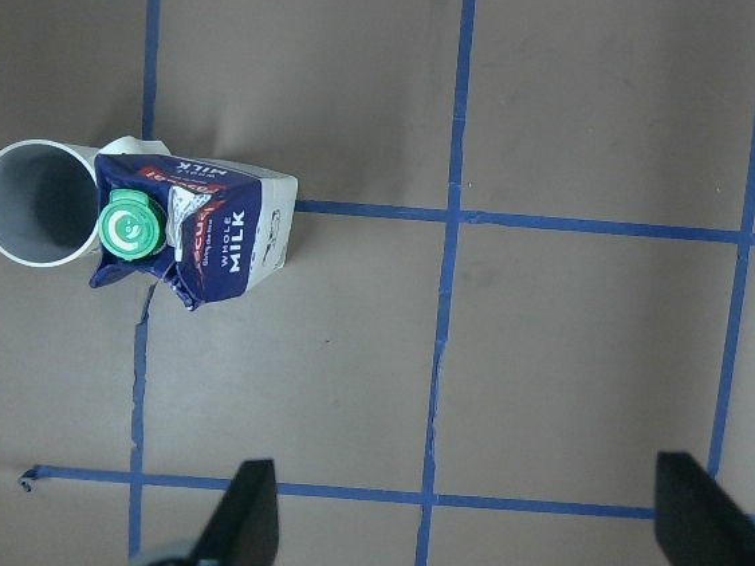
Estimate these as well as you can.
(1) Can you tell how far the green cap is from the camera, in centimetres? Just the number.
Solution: 30
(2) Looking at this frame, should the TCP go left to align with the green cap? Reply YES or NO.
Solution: YES
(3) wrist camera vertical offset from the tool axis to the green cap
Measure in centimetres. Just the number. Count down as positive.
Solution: -6
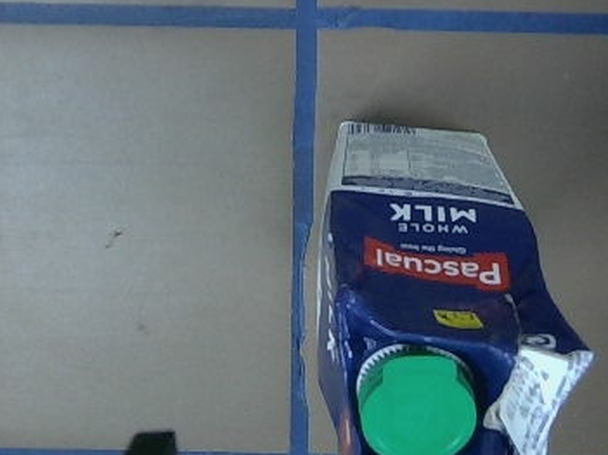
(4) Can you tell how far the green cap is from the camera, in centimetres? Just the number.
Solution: 21
